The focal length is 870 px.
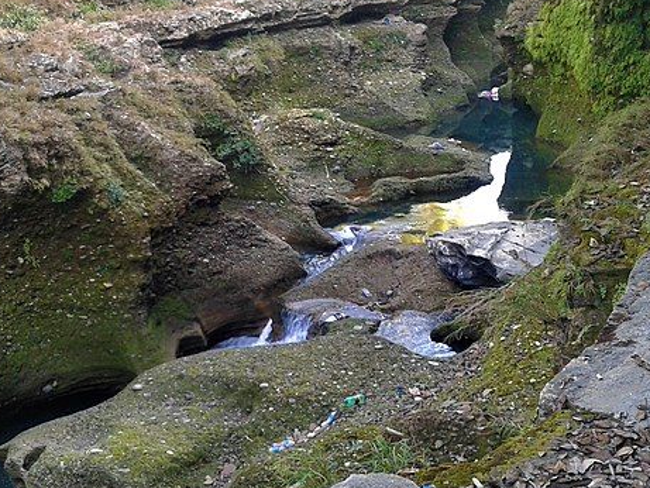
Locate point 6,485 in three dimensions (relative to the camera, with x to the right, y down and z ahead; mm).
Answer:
(-3954, 3005, 10508)

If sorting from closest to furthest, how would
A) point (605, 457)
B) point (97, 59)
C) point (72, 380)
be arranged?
point (605, 457), point (72, 380), point (97, 59)

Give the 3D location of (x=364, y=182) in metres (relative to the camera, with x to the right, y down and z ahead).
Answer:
(0.89, -1.42, 20.22)

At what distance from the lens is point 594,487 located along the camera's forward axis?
450 centimetres

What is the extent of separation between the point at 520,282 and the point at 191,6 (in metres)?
16.8

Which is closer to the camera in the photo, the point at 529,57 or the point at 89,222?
the point at 89,222

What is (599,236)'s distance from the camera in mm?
8174

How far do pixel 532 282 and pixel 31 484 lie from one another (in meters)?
6.26

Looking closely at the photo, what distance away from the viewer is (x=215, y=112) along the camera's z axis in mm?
16209

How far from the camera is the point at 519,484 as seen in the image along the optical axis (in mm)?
4593

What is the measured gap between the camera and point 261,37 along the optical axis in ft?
84.5

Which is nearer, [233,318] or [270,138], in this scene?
[233,318]

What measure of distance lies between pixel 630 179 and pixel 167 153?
23.9ft

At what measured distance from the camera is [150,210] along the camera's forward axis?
13.0 metres

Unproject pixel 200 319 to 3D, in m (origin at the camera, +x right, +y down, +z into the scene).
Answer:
(-1.93, 1.17, 13.36)

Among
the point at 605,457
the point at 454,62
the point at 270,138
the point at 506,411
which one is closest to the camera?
the point at 605,457

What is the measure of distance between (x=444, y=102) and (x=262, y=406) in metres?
19.4

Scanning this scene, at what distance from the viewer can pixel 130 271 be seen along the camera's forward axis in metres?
12.6

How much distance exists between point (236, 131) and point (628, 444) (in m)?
12.4

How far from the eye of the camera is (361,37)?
92.4 feet

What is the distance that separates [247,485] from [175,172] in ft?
25.2

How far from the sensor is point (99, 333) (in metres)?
12.2

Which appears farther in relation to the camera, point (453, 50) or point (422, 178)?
point (453, 50)
